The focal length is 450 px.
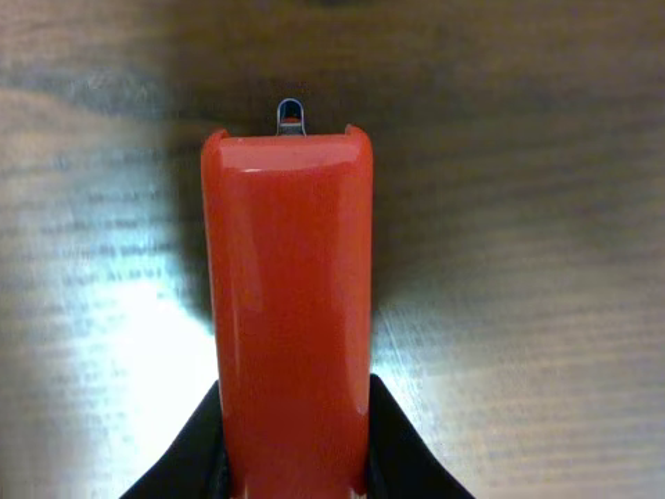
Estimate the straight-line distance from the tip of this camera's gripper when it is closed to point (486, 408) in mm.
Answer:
46

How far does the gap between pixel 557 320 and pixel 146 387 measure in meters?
0.095

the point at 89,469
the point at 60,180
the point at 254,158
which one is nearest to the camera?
the point at 254,158

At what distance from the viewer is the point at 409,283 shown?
0.096m

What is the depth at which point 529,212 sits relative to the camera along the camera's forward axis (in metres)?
0.092

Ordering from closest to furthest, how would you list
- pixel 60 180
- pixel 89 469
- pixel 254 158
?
pixel 254 158, pixel 60 180, pixel 89 469

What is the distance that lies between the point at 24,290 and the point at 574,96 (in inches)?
4.51

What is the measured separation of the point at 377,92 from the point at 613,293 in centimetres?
6.9

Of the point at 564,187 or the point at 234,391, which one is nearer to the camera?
the point at 234,391

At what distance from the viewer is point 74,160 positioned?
81 mm

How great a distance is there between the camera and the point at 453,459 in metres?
0.117

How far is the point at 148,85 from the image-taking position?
0.077 m

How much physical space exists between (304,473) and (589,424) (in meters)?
0.082

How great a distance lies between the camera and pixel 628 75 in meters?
0.083

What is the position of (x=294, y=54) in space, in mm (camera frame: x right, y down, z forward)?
(-7, -34, 77)

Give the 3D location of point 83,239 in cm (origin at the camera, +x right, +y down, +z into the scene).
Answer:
(-5.0, -0.2, 8.7)

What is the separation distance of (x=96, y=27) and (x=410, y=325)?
3.28 inches

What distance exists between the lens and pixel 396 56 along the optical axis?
78 mm

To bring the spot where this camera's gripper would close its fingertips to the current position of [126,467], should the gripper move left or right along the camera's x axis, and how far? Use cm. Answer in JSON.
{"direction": "left", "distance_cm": 4.7}

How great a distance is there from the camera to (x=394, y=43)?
0.254 ft

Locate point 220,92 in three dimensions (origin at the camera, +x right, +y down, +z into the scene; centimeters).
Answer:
(-2.0, -2.8, 7.8)

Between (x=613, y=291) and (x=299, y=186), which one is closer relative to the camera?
(x=299, y=186)

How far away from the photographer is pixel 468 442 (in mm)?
115

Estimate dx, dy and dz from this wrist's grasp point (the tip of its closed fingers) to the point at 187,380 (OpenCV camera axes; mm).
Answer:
(-28, -4, 7)

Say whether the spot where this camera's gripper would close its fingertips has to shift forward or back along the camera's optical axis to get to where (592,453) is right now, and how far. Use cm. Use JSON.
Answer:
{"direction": "forward", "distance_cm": 2.6}

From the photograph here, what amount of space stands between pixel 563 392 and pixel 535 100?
2.78 inches
